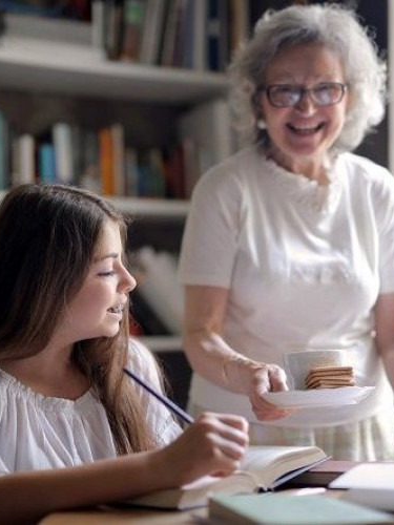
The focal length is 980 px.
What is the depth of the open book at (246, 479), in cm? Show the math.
Endpoints: (123, 503), (326, 454)
Physical span ≈ 25.8 cm
Span in the image = √((326 - 123)² + (503 - 454)²) = 209 px
Depth = focal length · physical span / span in the image = 980 · 25.8 / 209 = 121.0 cm
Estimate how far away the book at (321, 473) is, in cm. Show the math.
Endpoints: (291, 484), (358, 462)
Physical span ≈ 9.3 cm
Span in the image = √((358 - 291)² + (484 - 462)²) = 71 px
Depth = focal length · physical span / span in the image = 980 · 9.3 / 71 = 128.4 cm
